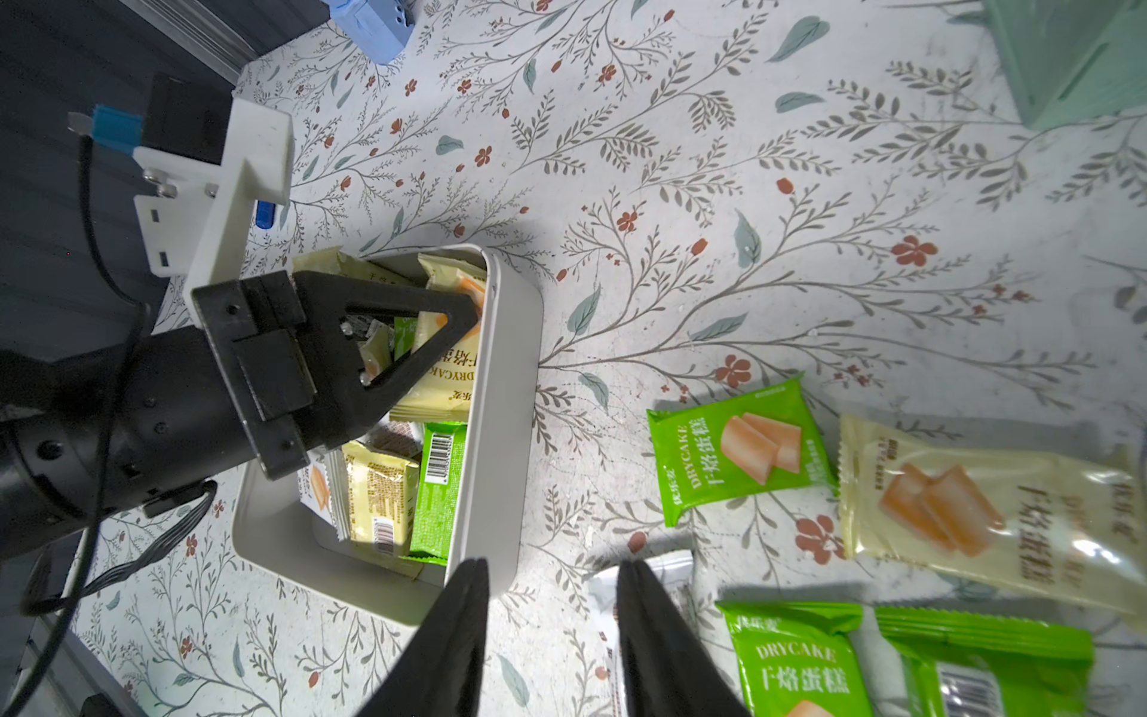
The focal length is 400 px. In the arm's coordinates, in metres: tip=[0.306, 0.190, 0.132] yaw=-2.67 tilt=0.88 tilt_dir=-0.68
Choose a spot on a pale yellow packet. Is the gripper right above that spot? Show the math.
Pale yellow packet: pixel (1029, 521)
Spot straight below the gripper: (667, 536)
Offset right in the image ≈ 0.127 m
Offset up in the image ≈ 0.011 m
Image right, in the arm's axes = (cos(yaw), sin(yaw)) = (cos(-2.67), sin(-2.67)) = (-0.891, -0.454)
Image up, in the arm's axes = (-sin(yaw), cos(yaw)) = (0.454, -0.891)
Move = offset right × image right + offset up × image up = 0.127 × (-0.891, -0.454) + 0.011 × (0.454, -0.891) = (-0.108, -0.067) m
Target = tip + move = (0.306, 0.190) + (-0.108, -0.067) = (0.198, 0.123) m
Length of the move = √((-0.108)² + (-0.067)²) = 0.127 m
Lined up (within 0.02 m)? 0.127 ≥ 0.02, so no
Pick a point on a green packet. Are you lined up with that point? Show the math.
Green packet: pixel (738, 446)
Spot straight below the gripper: (667, 536)
Offset right in the image ≈ 0.038 m
Offset up in the image ≈ 0.038 m
Image right, in the arm's axes = (cos(yaw), sin(yaw)) = (cos(-2.67), sin(-2.67)) = (-0.891, -0.454)
Image up, in the arm's axes = (-sin(yaw), cos(yaw)) = (0.454, -0.891)
Move = offset right × image right + offset up × image up = 0.038 × (-0.891, -0.454) + 0.038 × (0.454, -0.891) = (-0.017, -0.051) m
Target = tip + move = (0.306, 0.190) + (-0.017, -0.051) = (0.289, 0.139) m
Length of the move = √((-0.017)² + (-0.051)²) = 0.054 m
Lined up (within 0.02 m)? 0.054 ≥ 0.02, so no
